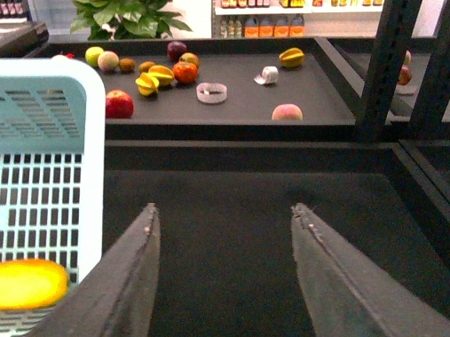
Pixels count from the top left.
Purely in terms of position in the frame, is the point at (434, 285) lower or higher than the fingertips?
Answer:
The point at (434, 285) is lower in the frame.
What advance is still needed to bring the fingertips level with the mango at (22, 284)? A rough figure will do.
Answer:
17 centimeters more.
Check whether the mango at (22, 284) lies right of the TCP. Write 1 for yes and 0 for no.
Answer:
0
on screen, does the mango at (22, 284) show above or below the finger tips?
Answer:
The mango at (22, 284) appears below the finger tips in the shot.
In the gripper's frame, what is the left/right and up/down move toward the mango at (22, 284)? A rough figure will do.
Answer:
It's 19 centimeters left and 27 centimeters down.
